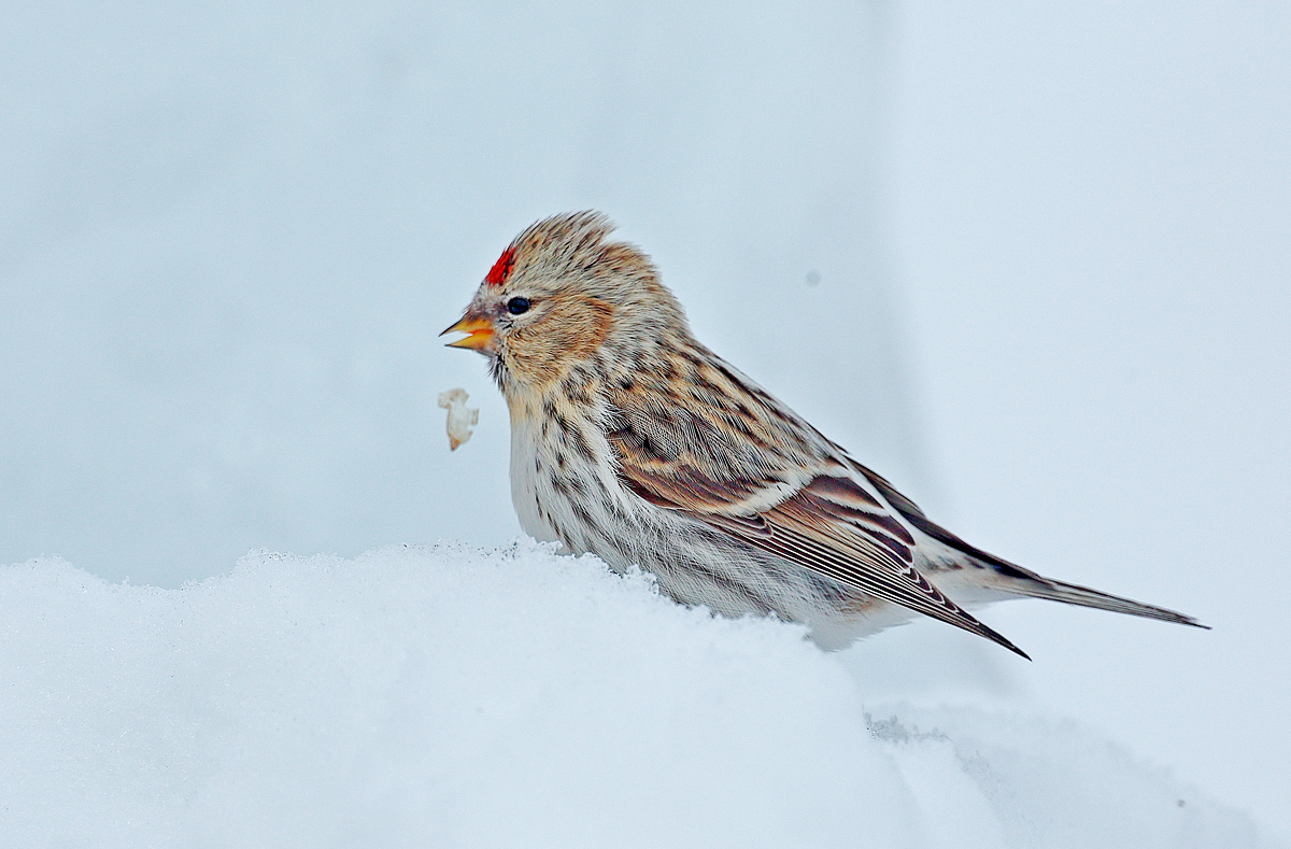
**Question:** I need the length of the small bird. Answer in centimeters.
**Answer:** Maybe 11.9 centimeters.

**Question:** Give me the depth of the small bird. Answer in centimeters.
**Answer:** The depth is 21.0 centimeters.

